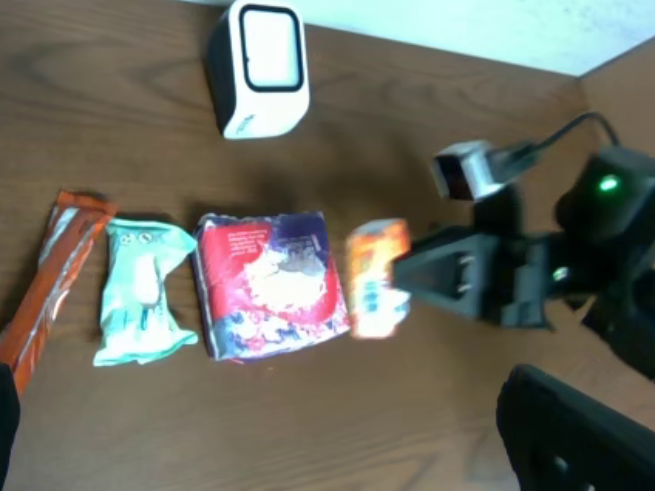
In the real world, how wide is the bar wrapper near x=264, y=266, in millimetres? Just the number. 128
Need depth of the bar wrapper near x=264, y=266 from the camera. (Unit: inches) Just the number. 17.2
